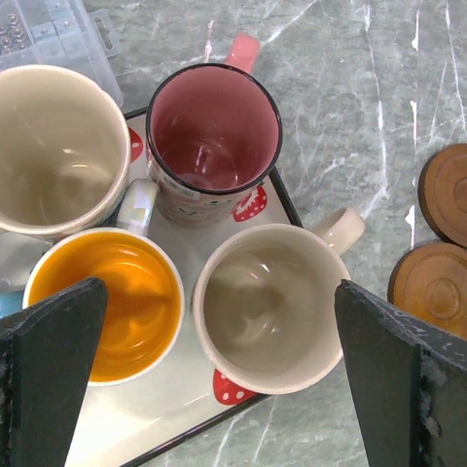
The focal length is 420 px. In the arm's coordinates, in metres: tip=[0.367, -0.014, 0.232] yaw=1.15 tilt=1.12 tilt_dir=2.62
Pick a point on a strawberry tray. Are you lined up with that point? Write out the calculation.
Strawberry tray: pixel (145, 423)
Spot straight below the gripper: (193, 299)
Error right in the picture ≈ -0.020 m
Error up in the picture ≈ -0.090 m
Picture right, in the arm's axes = (cos(yaw), sin(yaw)) = (cos(1.15), sin(1.15)) = (0.408, 0.913)
Picture up, in the arm's axes = (-sin(yaw), cos(yaw)) = (-0.913, 0.408)
Move = error right * picture right + error up * picture up = -0.020 * (0.408, 0.913) + (-0.090) * (-0.913, 0.408) = (0.074, -0.055) m
Target = tip + move = (0.367, -0.014) + (0.074, -0.055) = (0.441, -0.069) m
Distance to move = sqrt(0.074^2 + (-0.055)^2) = 0.092 m
Lined up (within 0.02 m)? 0.092 >= 0.02, so no
